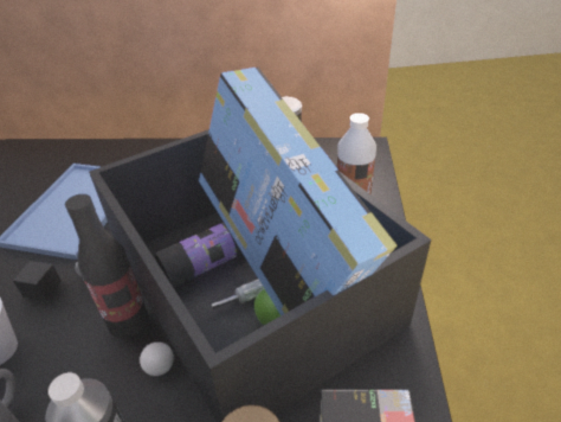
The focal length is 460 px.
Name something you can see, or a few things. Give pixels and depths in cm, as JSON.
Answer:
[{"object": "bottle", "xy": [358, 153], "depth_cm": 78.2}]

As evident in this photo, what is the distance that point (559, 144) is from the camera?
245.9cm

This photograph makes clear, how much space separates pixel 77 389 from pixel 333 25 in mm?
900

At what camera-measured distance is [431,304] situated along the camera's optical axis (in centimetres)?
168.9

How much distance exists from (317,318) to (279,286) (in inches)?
4.10

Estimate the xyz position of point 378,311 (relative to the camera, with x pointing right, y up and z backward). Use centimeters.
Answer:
(12.3, -12.6, -58.0)

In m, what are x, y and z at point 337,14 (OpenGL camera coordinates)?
(0.128, 0.436, -1.036)

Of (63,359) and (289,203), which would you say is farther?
(63,359)

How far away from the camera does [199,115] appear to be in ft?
4.00

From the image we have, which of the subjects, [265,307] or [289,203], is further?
[265,307]

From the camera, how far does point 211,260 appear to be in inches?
28.63

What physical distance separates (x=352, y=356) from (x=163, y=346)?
250 mm

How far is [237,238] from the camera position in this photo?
662mm

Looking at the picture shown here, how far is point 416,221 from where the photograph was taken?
2.04 metres

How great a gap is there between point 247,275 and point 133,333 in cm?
19.4

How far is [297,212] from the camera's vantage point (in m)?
0.51

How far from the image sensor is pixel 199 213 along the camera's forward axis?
33.42 inches
